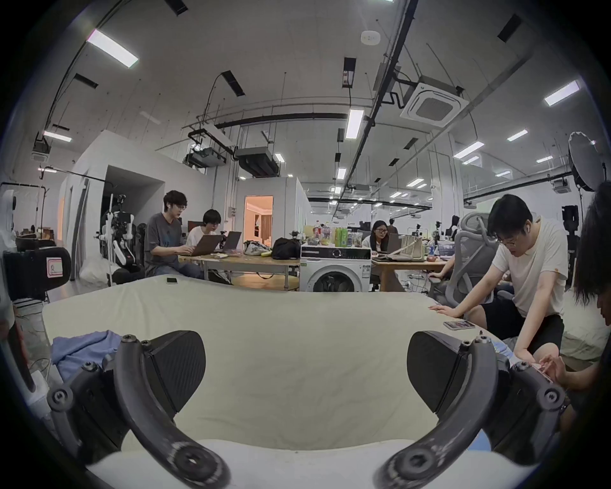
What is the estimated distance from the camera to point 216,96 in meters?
3.90

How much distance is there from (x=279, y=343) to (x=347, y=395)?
0.29 meters

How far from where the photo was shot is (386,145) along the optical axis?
626.7 cm

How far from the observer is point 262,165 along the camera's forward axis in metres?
5.51

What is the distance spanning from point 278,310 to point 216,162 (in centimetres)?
638.1

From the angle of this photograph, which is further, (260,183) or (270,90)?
(260,183)

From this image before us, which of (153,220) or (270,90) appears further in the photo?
(270,90)

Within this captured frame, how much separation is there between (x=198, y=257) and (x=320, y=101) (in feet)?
16.46

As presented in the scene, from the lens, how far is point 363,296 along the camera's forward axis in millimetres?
1096

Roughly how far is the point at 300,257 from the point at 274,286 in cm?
40.3

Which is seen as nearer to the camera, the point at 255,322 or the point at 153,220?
the point at 255,322

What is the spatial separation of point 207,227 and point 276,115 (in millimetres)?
3284

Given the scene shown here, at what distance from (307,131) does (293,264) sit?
6553 mm

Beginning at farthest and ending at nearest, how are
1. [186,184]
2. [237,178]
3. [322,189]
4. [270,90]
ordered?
[322,189]
[237,178]
[186,184]
[270,90]

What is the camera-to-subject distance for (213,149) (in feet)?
15.81

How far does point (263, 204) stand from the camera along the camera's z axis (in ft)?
22.12

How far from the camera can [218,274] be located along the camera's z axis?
65.79 inches

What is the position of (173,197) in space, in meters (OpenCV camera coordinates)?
(-1.271, -0.457, 1.401)

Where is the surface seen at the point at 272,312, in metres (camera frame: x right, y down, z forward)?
(-0.154, 0.314, 0.799)

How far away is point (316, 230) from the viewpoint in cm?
188.7

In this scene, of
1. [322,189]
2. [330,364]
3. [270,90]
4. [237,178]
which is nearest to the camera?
[330,364]

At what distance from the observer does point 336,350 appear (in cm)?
50.7

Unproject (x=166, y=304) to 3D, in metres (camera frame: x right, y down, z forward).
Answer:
(-0.673, 0.286, 0.675)
